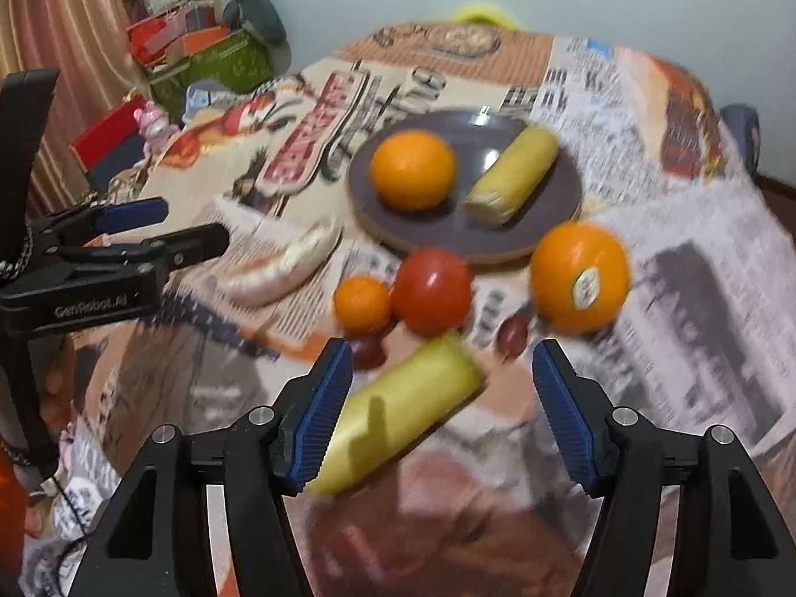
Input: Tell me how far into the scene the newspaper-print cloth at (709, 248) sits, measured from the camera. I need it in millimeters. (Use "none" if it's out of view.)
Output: 239 millimetres
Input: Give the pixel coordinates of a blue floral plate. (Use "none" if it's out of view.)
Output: none
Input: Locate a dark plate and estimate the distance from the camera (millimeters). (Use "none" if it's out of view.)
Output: (496, 132), 320 millimetres
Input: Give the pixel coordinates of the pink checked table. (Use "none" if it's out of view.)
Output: none
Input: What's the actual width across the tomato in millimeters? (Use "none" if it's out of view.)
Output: 46 millimetres
